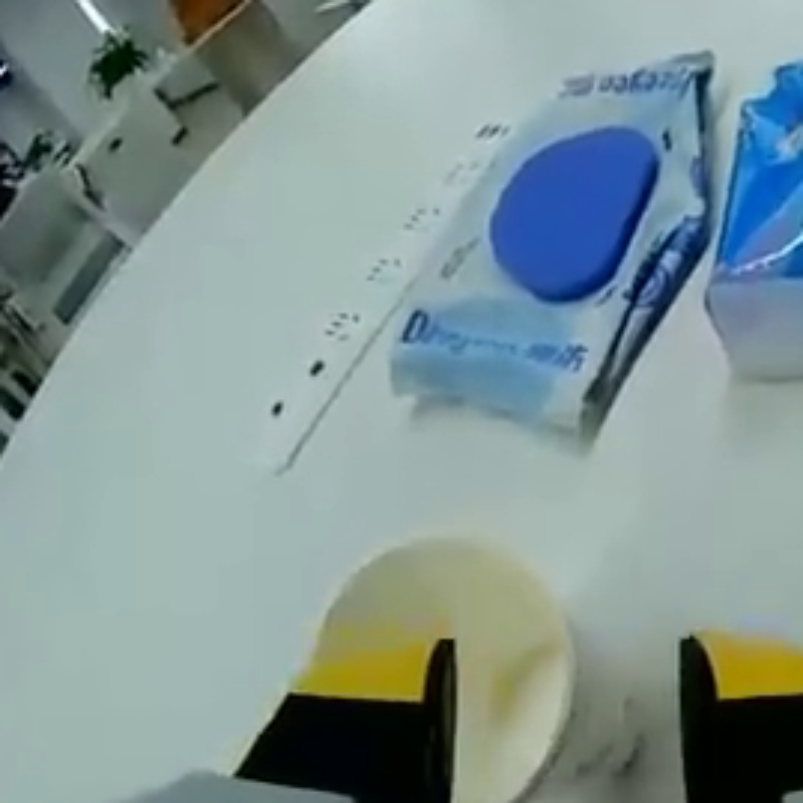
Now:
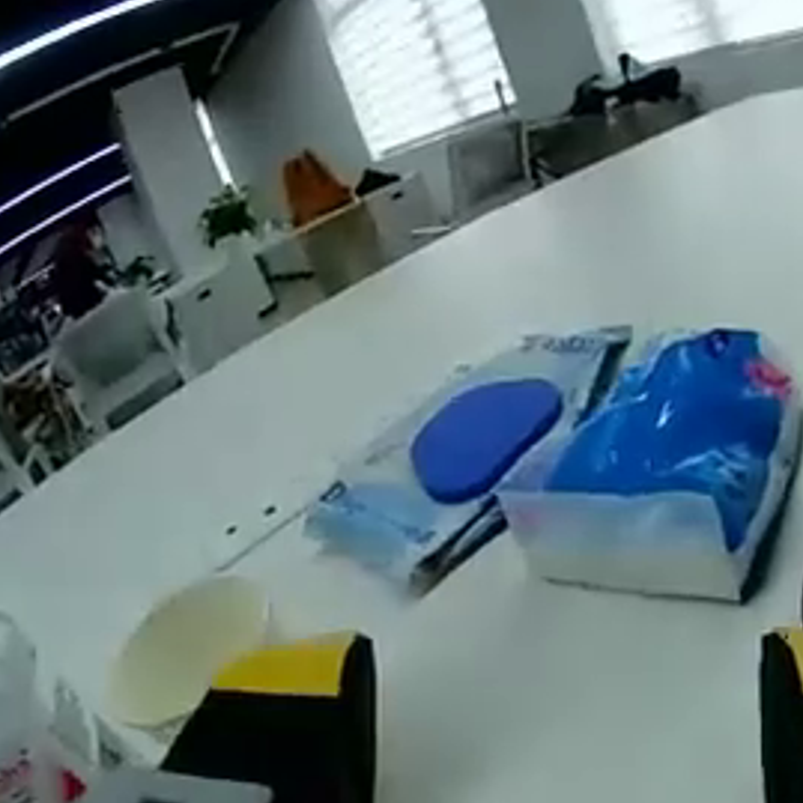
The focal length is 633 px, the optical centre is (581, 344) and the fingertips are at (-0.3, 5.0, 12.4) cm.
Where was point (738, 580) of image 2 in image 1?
out of view
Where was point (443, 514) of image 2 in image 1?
[576, 322]
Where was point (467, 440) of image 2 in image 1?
[559, 220]
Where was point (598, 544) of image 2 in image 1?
out of view
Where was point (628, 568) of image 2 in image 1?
out of view
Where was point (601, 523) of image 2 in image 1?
out of view
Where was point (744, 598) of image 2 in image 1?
out of view
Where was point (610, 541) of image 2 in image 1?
out of view
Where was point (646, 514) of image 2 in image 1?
out of view
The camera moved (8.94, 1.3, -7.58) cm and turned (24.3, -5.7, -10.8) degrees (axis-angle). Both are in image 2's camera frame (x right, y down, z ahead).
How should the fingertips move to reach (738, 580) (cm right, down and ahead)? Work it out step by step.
Same point in image 1: out of view, so can't triangulate
Depth by eye ≈ 22.1 cm
Right of the camera ≈ 5.9 cm
Down from the camera ≈ 8.9 cm
Offset = (right, down, depth) - fingertips = (5.9, 8.9, 22.1) - (-0.3, 5.0, 12.4) = (6.2, 3.9, 9.7) cm
Between the fingers? no
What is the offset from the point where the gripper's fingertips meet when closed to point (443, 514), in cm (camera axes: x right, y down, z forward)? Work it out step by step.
Same point in image 1: (576, 322)
Lens distortion: small
With the camera's turn undone = (576, 322) rotated by (-24.3, 5.7, 10.8) degrees = (619, 609)
Disparity in x = 619 - 443 = 176 px
Pixels from centre = 619 - 581 = 38 px
Depth = (focal length * move right - pixels from centre * move ahead) / disparity = (633 * 8.94 - 38 * (-7.58)) / 176 = (5659.02 - (-288.04)) / 176 = 5947.06 / 176 = 33.8 cm
Right of the camera ≈ -7.7 cm
Down from the camera ≈ 9.5 cm
Offset = (right, down, depth) - fingertips = (-7.7, 9.5, 33.8) - (-0.3, 5.0, 12.4) = (-7.4, 4.5, 21.4) cm
Between the fingers? no
